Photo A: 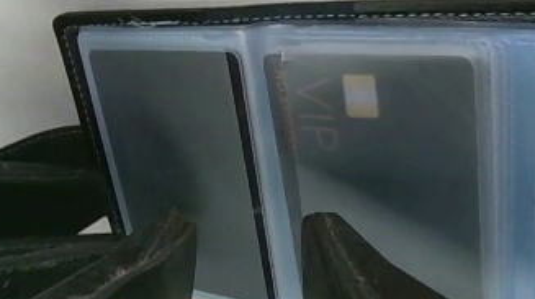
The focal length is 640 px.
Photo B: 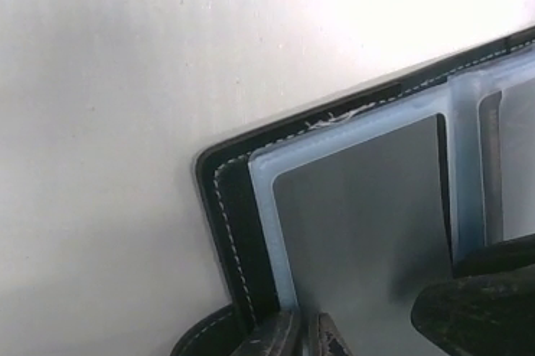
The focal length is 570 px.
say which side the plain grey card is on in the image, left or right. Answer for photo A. left
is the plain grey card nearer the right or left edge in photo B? right
